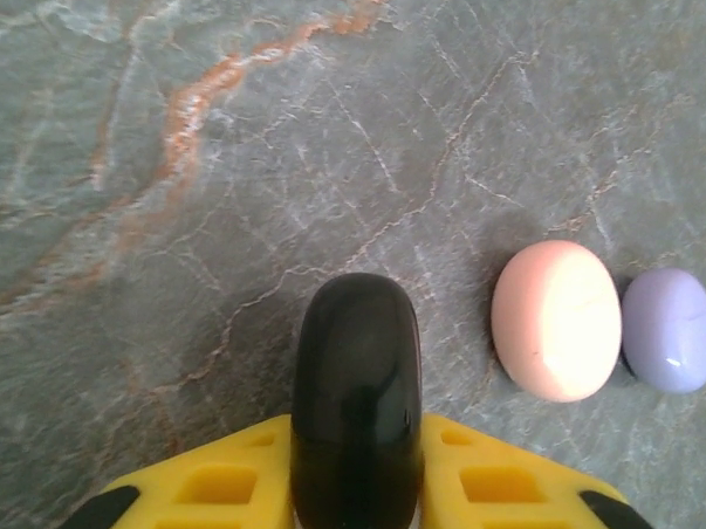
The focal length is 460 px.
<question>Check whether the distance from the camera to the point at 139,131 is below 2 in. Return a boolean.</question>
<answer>false</answer>
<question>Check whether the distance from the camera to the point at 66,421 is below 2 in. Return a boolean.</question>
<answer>false</answer>
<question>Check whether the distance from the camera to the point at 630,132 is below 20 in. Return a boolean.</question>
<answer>true</answer>
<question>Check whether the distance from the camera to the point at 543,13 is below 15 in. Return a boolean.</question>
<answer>true</answer>
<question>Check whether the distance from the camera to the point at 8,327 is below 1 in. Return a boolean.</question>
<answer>false</answer>
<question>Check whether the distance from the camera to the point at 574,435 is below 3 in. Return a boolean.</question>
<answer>false</answer>
